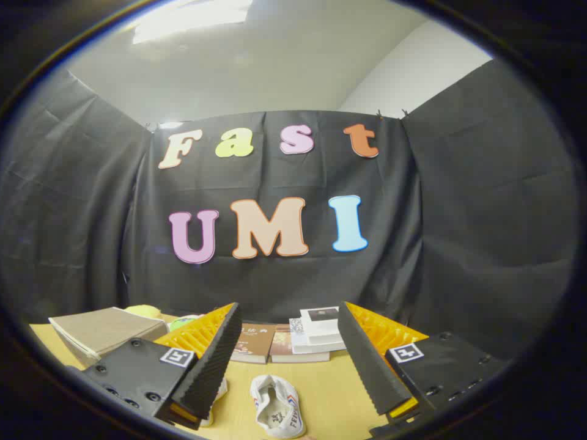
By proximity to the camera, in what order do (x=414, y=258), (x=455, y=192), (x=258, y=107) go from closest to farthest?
1. (x=455, y=192)
2. (x=414, y=258)
3. (x=258, y=107)

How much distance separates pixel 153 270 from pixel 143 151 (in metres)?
0.966

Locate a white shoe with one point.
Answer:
[278, 406]

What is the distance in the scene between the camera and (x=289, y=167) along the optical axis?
3.377ft

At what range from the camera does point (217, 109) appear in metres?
1.210

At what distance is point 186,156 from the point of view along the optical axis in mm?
1093

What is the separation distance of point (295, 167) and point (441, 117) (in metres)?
0.885

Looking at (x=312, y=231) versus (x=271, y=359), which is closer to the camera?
(x=271, y=359)

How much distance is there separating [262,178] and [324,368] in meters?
0.986

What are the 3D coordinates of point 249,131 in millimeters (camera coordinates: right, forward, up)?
(-270, 1103, 630)

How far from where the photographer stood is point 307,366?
1.278ft

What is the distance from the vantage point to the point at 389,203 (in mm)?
918

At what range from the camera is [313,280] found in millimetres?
915

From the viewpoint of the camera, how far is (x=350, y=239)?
92.5 cm

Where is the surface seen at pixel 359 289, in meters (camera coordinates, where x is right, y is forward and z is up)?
(0.314, 0.856, -0.376)

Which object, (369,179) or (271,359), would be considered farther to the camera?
(369,179)

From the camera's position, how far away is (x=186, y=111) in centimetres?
114.5

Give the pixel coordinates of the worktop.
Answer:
[333, 391]

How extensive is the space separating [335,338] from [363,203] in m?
0.734
